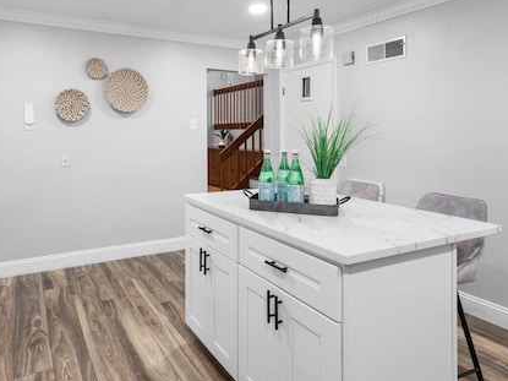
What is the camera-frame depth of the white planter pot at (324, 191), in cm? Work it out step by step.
Edge pixels: (332, 175), (332, 204)
True span across the view ≈ 14.0 cm
Apparent span = 204 - 175 = 29 px
Focal length ≈ 370 px
Depth = focal length · true span / apparent span = 370 · 14.0 / 29 = 178.6 cm
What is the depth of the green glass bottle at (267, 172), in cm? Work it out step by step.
Edge pixels: (266, 150), (266, 201)
True span across the view ≈ 25.8 cm
Apparent span = 201 - 150 = 51 px
Depth = focal length · true span / apparent span = 370 · 25.8 / 51 = 187.2 cm
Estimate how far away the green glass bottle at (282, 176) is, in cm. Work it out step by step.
Edge pixels: (284, 151), (279, 200)
True span across the view ≈ 25.1 cm
Apparent span = √((284 - 279)² + (200 - 151)²) = 49 px
Depth = focal length · true span / apparent span = 370 · 25.1 / 49 = 189.5 cm
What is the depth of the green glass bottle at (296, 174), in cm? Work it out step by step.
Edge pixels: (295, 151), (295, 202)
True span across the view ≈ 25.6 cm
Apparent span = 202 - 151 = 51 px
Depth = focal length · true span / apparent span = 370 · 25.6 / 51 = 185.7 cm
